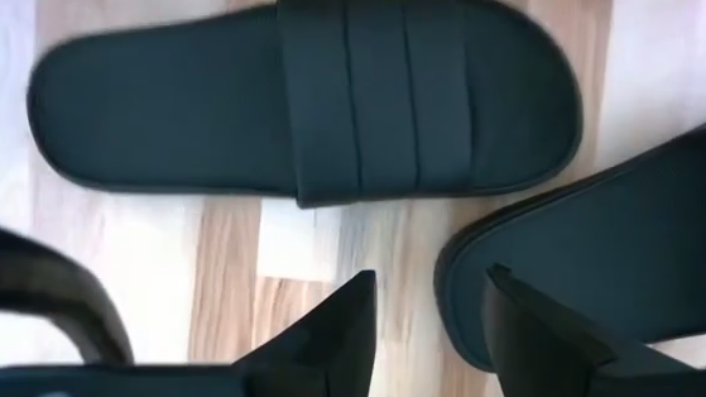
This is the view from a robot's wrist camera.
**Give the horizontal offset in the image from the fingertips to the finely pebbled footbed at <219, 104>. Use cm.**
Left 9.3 cm

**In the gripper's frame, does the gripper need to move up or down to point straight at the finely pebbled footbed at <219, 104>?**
Up

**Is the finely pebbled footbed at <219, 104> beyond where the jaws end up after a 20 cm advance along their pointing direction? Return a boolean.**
False

